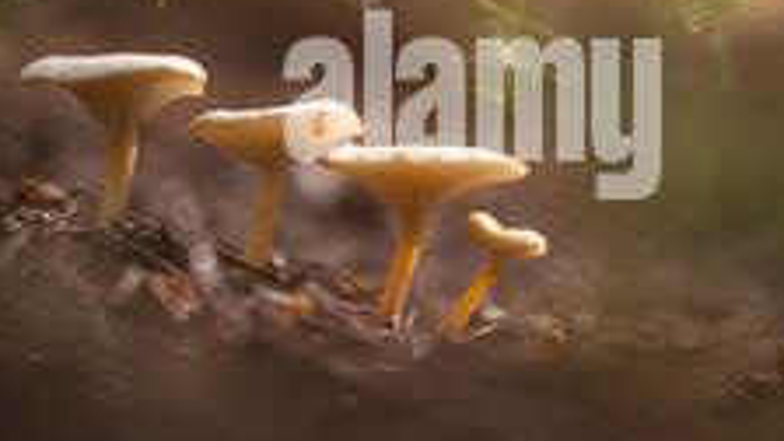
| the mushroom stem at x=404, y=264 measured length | 2.4 centimeters. |
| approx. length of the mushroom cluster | 10.8 centimeters. |
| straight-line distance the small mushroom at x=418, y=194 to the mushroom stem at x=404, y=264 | 1.6 centimeters. |
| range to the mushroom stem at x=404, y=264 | 51.1 centimeters. |
